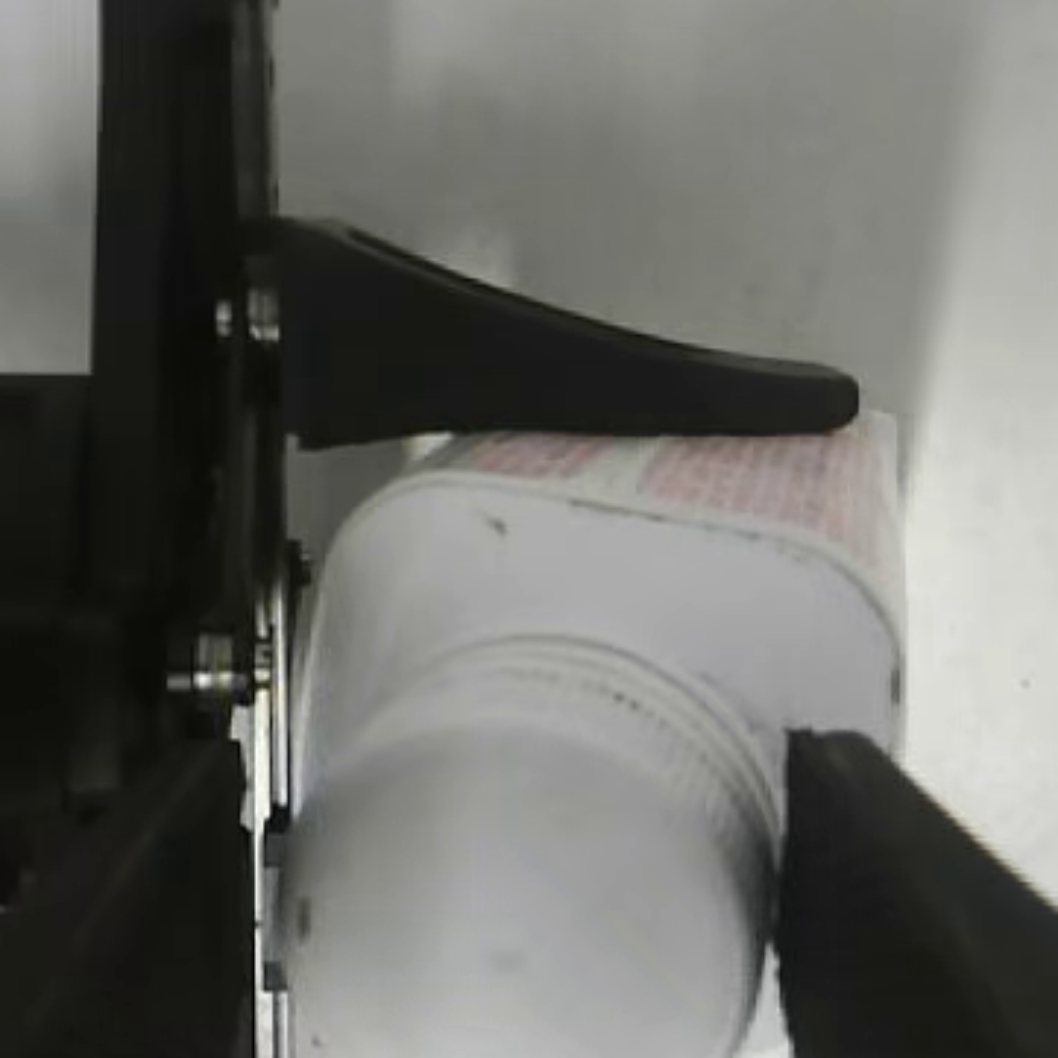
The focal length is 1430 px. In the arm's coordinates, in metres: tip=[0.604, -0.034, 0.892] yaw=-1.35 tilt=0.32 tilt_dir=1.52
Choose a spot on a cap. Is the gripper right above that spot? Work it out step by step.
Cap: at (526, 930)
Going straight down, the gripper lands at: (511, 849)
Offset right in the picture ≈ 0.004 m
Offset up in the picture ≈ -0.001 m
Picture right, in the arm's axes = (cos(yaw), sin(yaw)) = (cos(-1.35), sin(-1.35)) = (0.219, -0.976)
Picture up, in the arm's axes = (-sin(yaw), cos(yaw)) = (0.976, 0.219)
Move = offset right * picture right + offset up * picture up = 0.004 * (0.219, -0.976) + (-0.001) * (0.976, 0.219) = (0.000, -0.004) m
Goal = tip + move = (0.604, -0.034) + (0.000, -0.004) = (0.604, -0.038) m
Length of the move = sqrt(0.000^2 + (-0.004)^2) = 0.004 m
Lined up (within 0.02 m)? 0.004 < 0.02, so yes
